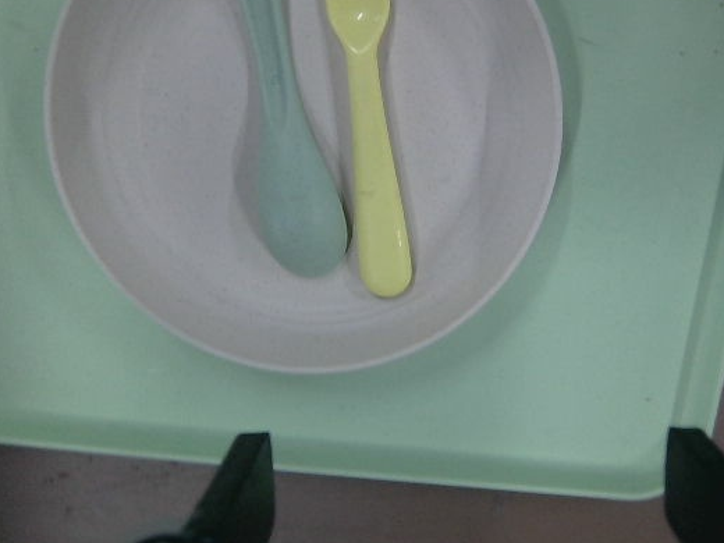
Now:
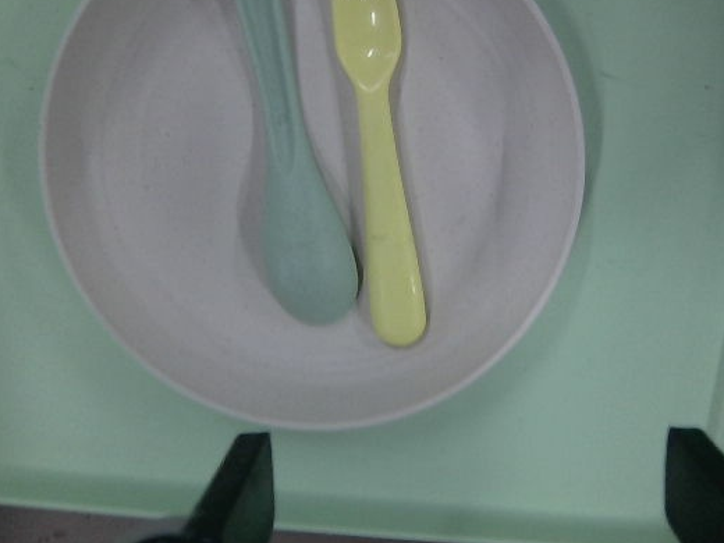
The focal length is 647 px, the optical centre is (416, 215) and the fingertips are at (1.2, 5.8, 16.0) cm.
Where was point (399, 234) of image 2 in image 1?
[386, 191]
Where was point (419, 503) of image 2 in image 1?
[408, 445]
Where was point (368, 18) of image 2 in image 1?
out of view
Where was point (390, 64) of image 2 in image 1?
[379, 28]
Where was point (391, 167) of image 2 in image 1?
[380, 127]
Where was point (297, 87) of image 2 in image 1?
[290, 48]
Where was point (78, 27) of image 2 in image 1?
out of view
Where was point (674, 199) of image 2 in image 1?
[649, 162]
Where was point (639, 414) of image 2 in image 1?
[615, 365]
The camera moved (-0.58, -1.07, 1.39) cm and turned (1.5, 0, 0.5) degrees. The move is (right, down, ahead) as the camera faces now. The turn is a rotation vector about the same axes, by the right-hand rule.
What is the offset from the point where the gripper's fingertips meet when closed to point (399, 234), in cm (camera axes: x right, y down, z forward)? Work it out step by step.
Same point in image 1: (386, 191)
Lens distortion: small
Without the rotation = (386, 191) rotated by (-1.5, 0, -0.5) degrees = (386, 208)
Disparity in y = 208 - 234 = -26 px
Pixels from centre = 208 - 215 = -7 px
Depth = (focal length * move down - pixels from centre * move ahead) / disparity = (647 * (-1.07) - (-7) * 1.39) / (-26) = (-692.29 - (-9.73)) / (-26) = -682.56 / (-26) = 26.3 cm
Right of the camera = (x - centre x) * depth / focal length = (399 - 416) * 26.3 / 647 = -0.7 cm
Down from the camera = (y - centre y) * depth / focal length = (234 - 215) * 26.3 / 647 = 0.8 cm
Offset = (right, down, depth) - fingertips = (-0.7, 0.8, 26.3) - (1.2, 5.8, 16.0) = (-1.9, -5.0, 10.3) cm
Between the fingers? no
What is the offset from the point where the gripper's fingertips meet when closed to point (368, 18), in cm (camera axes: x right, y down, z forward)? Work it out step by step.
Same point in image 1: out of view, so can't triangulate
Estimated depth ≈ 24.3 cm
Right of the camera = (x - centre x) * depth / focal length = (368 - 416) * 24.3 / 647 = -1.8 cm
Down from the camera = (y - centre y) * depth / focal length = (18 - 215) * 24.3 / 647 = -7.4 cm
Offset = (right, down, depth) - fingertips = (-1.8, -7.4, 24.3) - (1.2, 5.8, 16.0) = (-3.0, -13.2, 8.3) cm
Between the fingers? no
